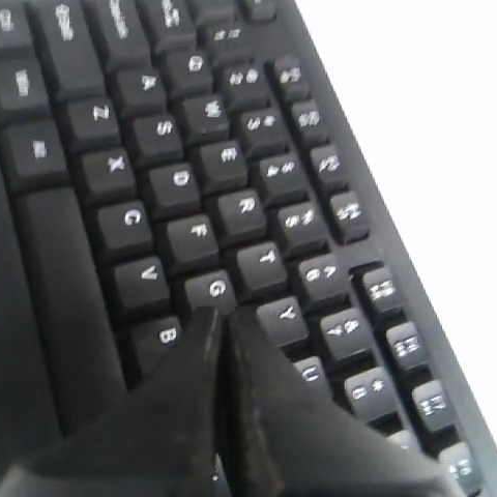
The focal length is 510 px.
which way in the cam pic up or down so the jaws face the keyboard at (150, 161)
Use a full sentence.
In image space, the end effector points at the keyboard after moving up.

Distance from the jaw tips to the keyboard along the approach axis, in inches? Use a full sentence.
The approach-axis offset between the TCP and the keyboard is 2.6 in.

